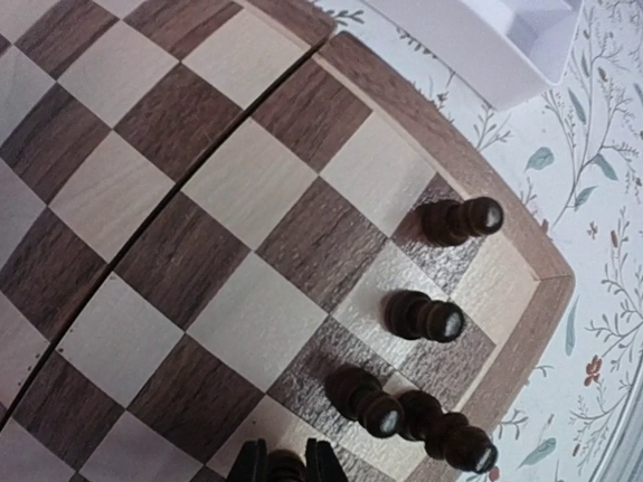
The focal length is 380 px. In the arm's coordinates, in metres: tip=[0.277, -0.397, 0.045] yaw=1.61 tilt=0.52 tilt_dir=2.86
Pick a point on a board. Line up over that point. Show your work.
Board: at (211, 190)
Where the gripper would land: (277, 434)
Offset right in the image: about -0.020 m
Offset up in the image: about 0.073 m
Image right, in the arm's axes = (cos(yaw), sin(yaw)) = (cos(1.61), sin(1.61)) = (-0.039, 0.999)
Image up, in the arm's axes = (-sin(yaw), cos(yaw)) = (-0.999, -0.039)
Move = offset right * image right + offset up * image up = -0.020 * (-0.039, 0.999) + 0.073 * (-0.999, -0.039) = (-0.072, -0.023) m
New position = tip + move = (0.277, -0.397) + (-0.072, -0.023) = (0.205, -0.420) m
Length of the move = sqrt((-0.072)^2 + (-0.023)^2) = 0.076 m
Lined up before the move (within 0.02 m)? 0.076 >= 0.02, so no
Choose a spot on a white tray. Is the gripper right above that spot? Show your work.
White tray: at (490, 46)
Where the gripper would land: (277, 434)
Offset right in the image: about 0.088 m
Offset up in the image: about 0.143 m
Image right, in the arm's axes = (cos(yaw), sin(yaw)) = (cos(1.61), sin(1.61)) = (-0.039, 0.999)
Image up, in the arm's axes = (-sin(yaw), cos(yaw)) = (-0.999, -0.039)
Move = offset right * image right + offset up * image up = 0.088 * (-0.039, 0.999) + 0.143 * (-0.999, -0.039) = (-0.146, 0.082) m
New position = tip + move = (0.277, -0.397) + (-0.146, 0.082) = (0.131, -0.315) m
Length of the move = sqrt((-0.146)^2 + 0.082^2) = 0.167 m
Lined up (within 0.02 m)? 0.167 >= 0.02, so no
